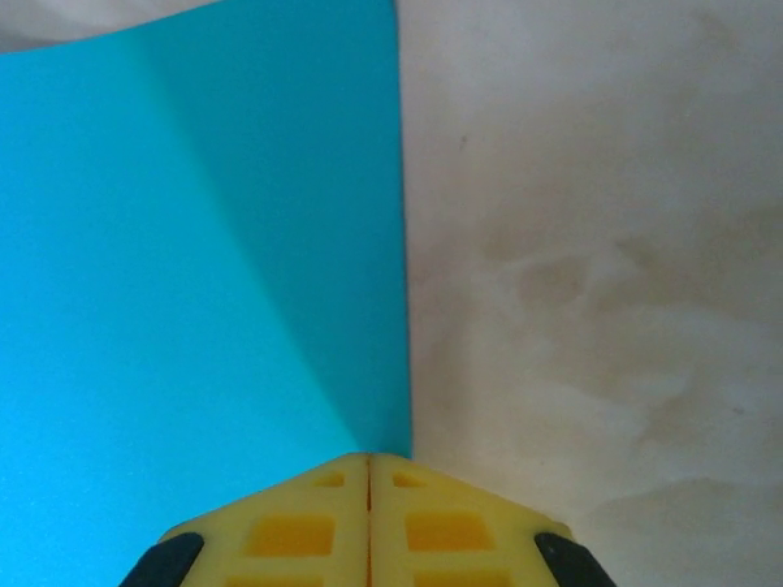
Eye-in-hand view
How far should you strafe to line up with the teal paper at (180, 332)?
About 4.2 cm left, I think.

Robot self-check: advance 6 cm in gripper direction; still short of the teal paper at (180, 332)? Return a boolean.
false

